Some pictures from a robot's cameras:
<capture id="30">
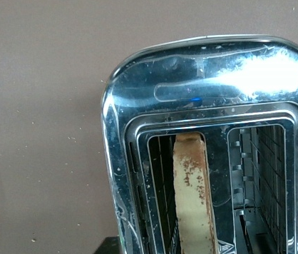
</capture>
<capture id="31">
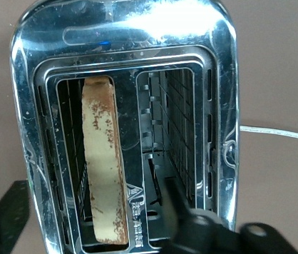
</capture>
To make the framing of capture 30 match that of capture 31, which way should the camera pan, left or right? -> right
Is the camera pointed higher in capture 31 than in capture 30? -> no
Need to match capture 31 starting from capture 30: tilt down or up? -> down
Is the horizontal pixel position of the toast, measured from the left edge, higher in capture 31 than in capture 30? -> no
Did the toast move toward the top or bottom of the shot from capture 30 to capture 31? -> top
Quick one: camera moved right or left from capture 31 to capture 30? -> left
